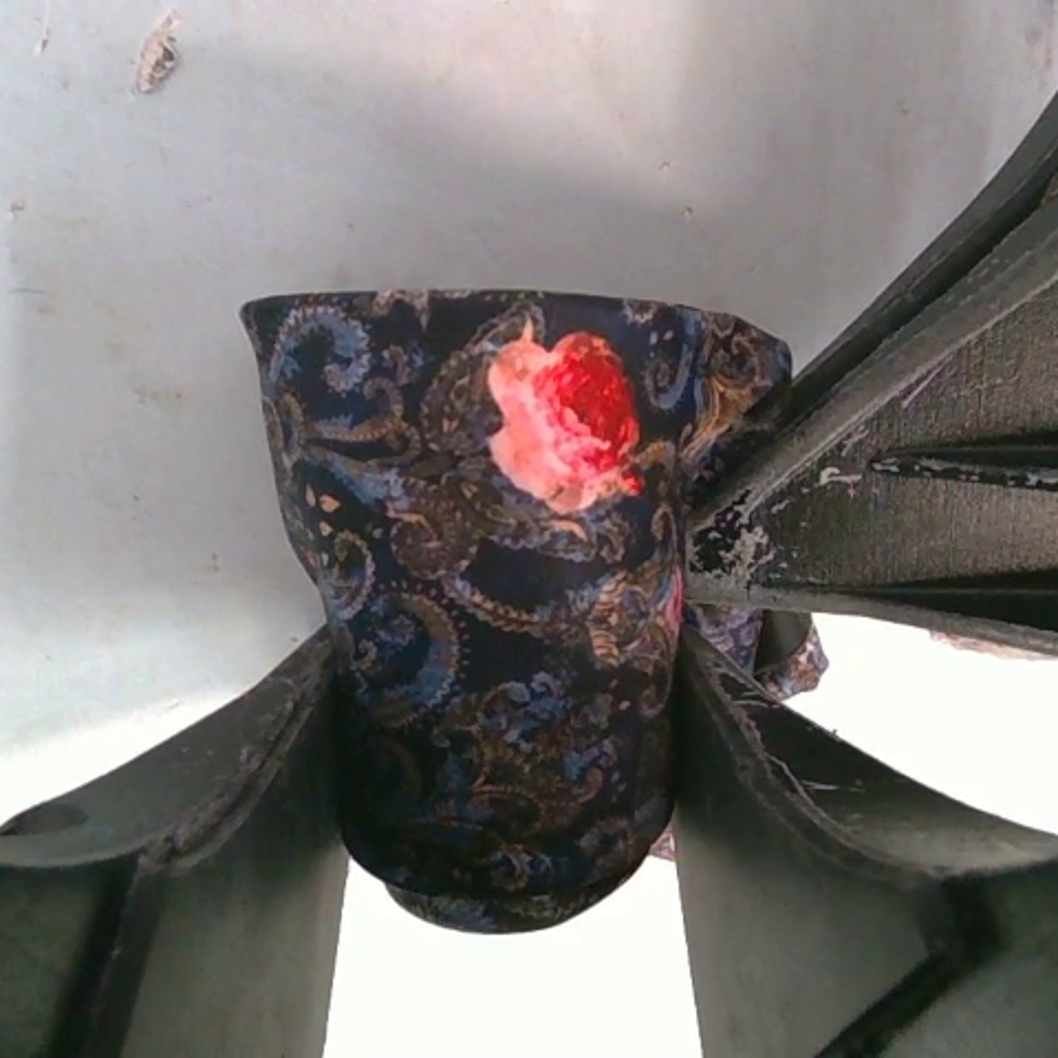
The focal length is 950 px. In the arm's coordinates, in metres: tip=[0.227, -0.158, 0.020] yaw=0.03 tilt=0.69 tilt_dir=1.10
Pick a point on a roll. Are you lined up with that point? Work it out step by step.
Roll: at (508, 596)
Going straight down, the gripper lands at: (517, 643)
Error right in the picture ≈ -0.015 m
Error up in the picture ≈ 0.023 m
Picture right, in the arm's axes = (cos(yaw), sin(yaw)) = (cos(0.03), sin(0.03)) = (1.000, 0.030)
Picture up, in the arm's axes = (-sin(yaw), cos(yaw)) = (-0.030, 1.000)
Move = error right × picture right + error up × picture up = -0.015 × (1.000, 0.030) + 0.023 × (-0.030, 1.000) = (-0.016, 0.023) m
Goal = tip + move = (0.227, -0.158) + (-0.016, 0.023) = (0.211, -0.135) m
Length of the move = √((-0.016)² + 0.023²) = 0.028 m
Lined up (within 0.02 m)? 0.028 ≥ 0.02, so no
